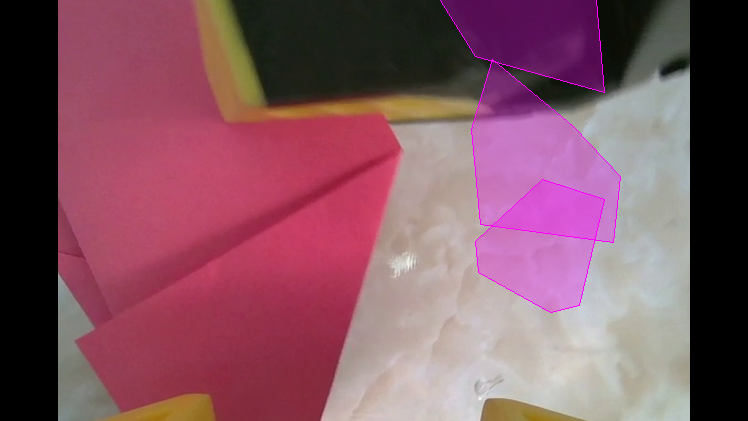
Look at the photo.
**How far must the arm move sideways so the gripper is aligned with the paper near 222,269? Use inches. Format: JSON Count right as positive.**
{"right_in": -1.2}

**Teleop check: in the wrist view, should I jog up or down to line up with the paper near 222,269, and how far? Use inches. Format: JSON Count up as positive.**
{"up_in": 1.0}

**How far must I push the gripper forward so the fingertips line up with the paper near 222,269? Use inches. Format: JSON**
{"result_in": 0.7}

